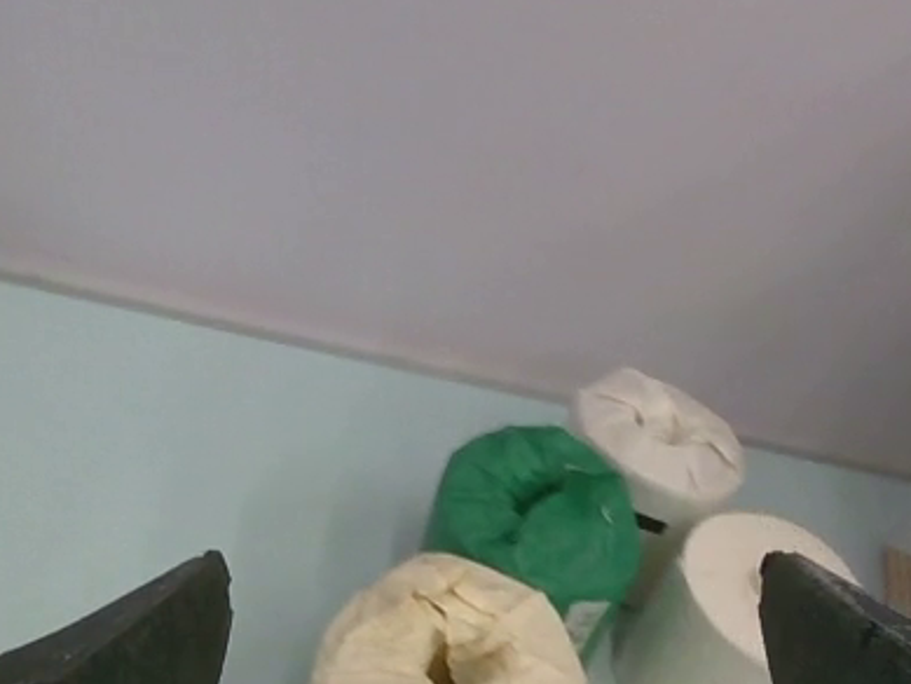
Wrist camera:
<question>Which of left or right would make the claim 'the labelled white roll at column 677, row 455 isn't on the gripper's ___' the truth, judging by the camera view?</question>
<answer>Left</answer>
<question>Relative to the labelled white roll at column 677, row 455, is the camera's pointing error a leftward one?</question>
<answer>Yes</answer>
